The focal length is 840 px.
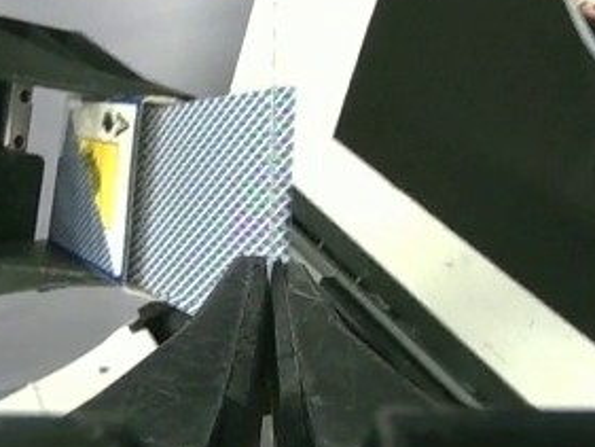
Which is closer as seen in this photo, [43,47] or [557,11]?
[43,47]

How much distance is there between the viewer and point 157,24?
2.486ft

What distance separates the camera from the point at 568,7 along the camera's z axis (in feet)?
1.554

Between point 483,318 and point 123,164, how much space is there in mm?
312

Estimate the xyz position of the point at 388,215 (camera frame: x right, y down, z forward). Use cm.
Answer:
(6.6, -0.7, 60.5)

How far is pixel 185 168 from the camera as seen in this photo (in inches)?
10.02

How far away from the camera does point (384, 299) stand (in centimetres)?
60.9

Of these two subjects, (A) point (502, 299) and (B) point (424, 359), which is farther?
(B) point (424, 359)

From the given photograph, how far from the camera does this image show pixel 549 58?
486 millimetres

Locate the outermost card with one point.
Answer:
(217, 193)

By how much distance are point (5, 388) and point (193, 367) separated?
33.83 inches

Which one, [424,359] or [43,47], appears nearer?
[43,47]

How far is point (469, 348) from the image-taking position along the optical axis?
0.543 m

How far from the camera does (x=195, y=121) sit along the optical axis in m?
0.249

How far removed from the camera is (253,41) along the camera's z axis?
0.754 metres

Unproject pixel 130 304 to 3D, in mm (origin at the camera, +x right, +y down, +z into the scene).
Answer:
(-183, 87, 918)

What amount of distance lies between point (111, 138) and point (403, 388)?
9.02 inches

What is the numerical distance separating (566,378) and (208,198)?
313mm
